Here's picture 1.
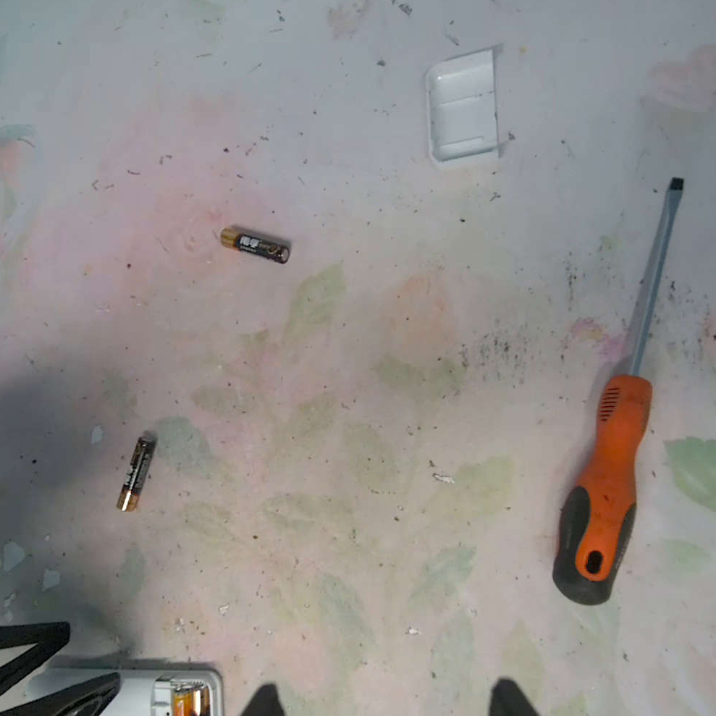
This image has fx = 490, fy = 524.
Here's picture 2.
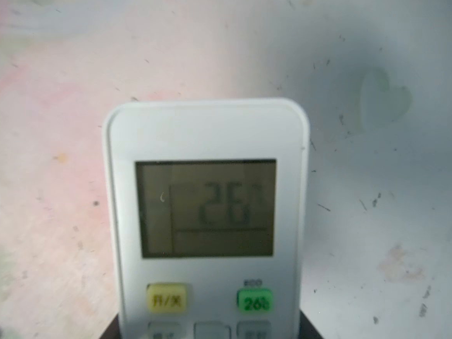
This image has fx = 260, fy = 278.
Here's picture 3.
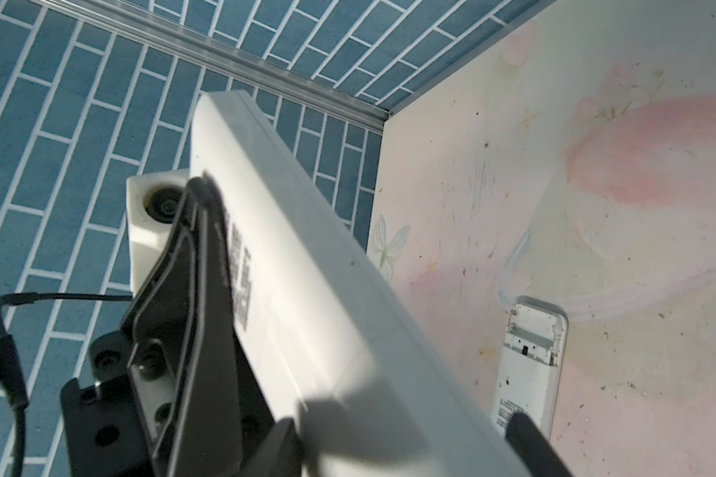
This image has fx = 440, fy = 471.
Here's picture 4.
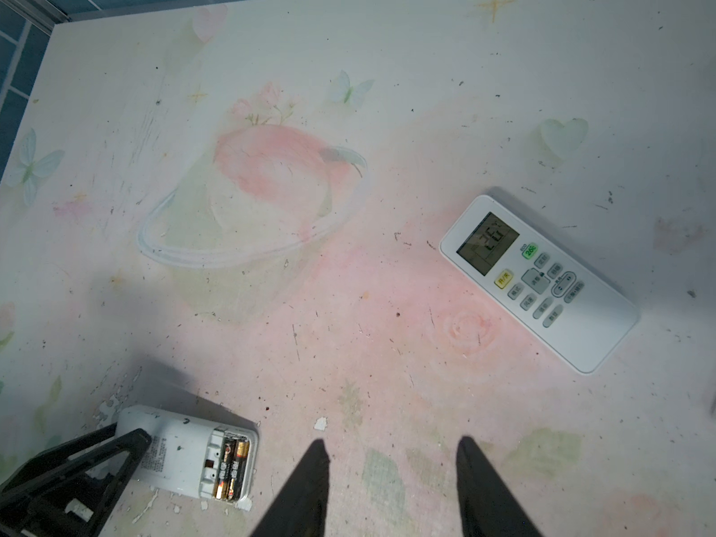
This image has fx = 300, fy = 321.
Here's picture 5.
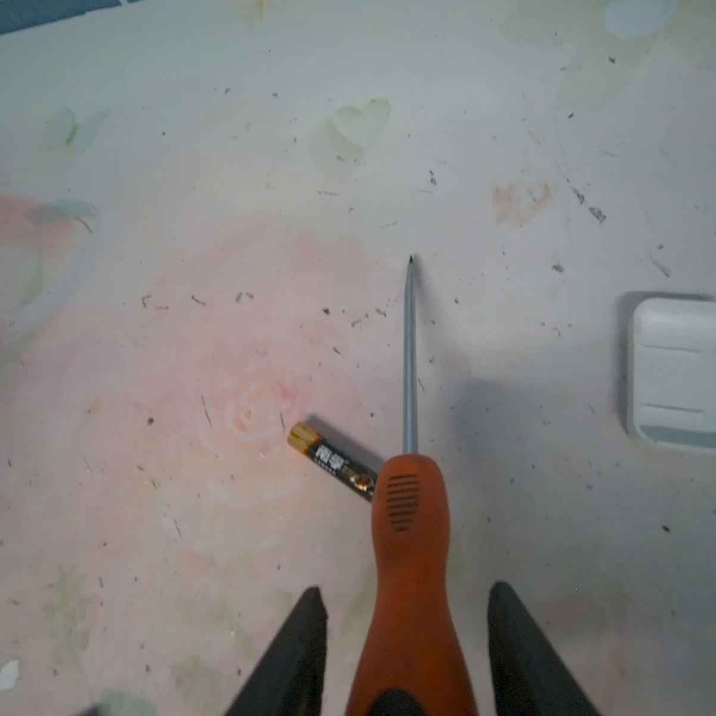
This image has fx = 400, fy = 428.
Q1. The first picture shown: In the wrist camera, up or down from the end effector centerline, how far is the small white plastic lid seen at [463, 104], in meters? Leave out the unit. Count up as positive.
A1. +0.116

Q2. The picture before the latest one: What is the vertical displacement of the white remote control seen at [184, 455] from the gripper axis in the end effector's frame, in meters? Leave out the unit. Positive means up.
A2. -0.156

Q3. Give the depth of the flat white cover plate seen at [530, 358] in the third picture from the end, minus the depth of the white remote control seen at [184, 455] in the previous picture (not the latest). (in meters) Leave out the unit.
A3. 0.093

